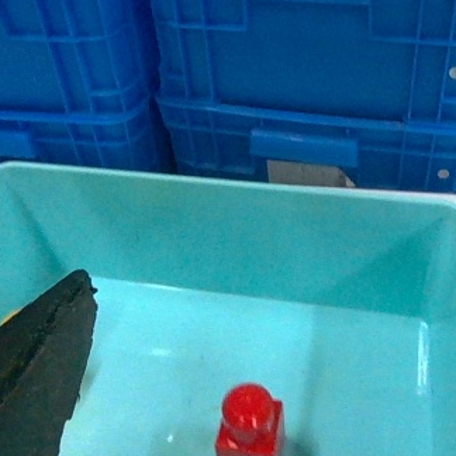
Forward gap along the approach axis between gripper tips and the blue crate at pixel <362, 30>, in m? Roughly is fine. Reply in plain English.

For the fingertips to be even with the blue crate at pixel <362, 30>, the arm must advance 0.39 metres.

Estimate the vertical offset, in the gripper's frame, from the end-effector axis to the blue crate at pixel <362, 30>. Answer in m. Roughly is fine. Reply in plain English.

For the arm to point straight at the blue crate at pixel <362, 30>, its up/down shift in the gripper frame is 0.07 metres down.

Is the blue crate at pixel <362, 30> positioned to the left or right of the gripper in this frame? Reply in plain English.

Aligning the TCP with the blue crate at pixel <362, 30> requires a shift to the right.

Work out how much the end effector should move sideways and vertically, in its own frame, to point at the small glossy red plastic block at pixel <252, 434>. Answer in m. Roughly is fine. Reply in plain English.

The alignment correction needed for the small glossy red plastic block at pixel <252, 434> in the end effector's frame is 0.02 metres to the left and 0.18 metres down.

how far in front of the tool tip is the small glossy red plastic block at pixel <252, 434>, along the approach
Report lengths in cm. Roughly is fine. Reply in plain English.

Projected onto the approach axis, the distance from the fingertips to the small glossy red plastic block at pixel <252, 434> comes to 10 centimetres.

